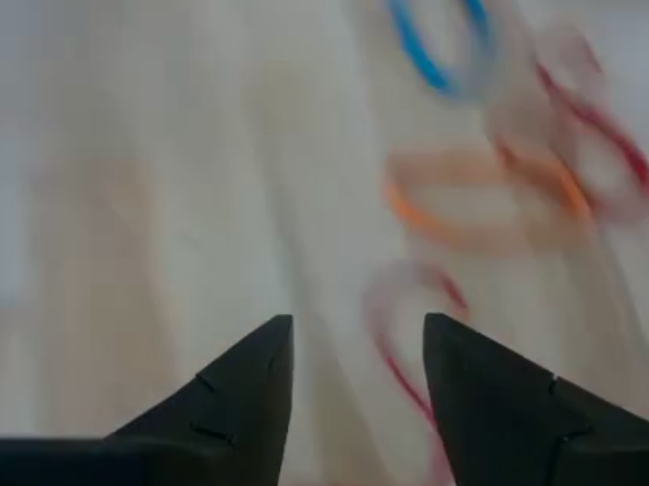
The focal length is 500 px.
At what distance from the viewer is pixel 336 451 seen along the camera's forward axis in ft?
0.54

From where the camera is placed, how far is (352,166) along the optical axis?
0.19 metres

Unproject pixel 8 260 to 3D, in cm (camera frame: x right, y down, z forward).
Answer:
(-11.2, 0.6, 17.5)

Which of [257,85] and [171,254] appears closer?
[171,254]

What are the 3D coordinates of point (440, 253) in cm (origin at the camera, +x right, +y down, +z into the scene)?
(4.3, 0.4, 18.6)

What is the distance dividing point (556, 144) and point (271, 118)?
115 mm

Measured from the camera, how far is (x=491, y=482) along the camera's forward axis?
0.251ft

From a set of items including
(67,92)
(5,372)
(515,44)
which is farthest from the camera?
(515,44)

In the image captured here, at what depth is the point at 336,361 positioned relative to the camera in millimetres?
172

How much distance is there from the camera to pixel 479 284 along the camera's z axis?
184 millimetres

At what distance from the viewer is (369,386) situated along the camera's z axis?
0.559ft

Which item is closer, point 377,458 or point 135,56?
point 377,458

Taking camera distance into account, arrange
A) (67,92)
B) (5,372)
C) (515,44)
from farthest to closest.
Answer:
(515,44) → (67,92) → (5,372)

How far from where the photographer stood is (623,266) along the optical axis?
189 millimetres

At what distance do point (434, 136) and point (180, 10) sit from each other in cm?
11.9

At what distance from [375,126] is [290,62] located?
45 millimetres

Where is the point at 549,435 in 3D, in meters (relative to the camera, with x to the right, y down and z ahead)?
(0.028, 0.024, 0.062)

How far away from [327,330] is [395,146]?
7.7 centimetres

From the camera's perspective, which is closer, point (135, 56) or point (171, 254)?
point (171, 254)

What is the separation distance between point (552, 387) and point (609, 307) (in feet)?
0.44

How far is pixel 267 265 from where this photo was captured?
18.0 cm

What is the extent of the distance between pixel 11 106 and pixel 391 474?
0.640 feet

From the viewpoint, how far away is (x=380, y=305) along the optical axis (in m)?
0.18
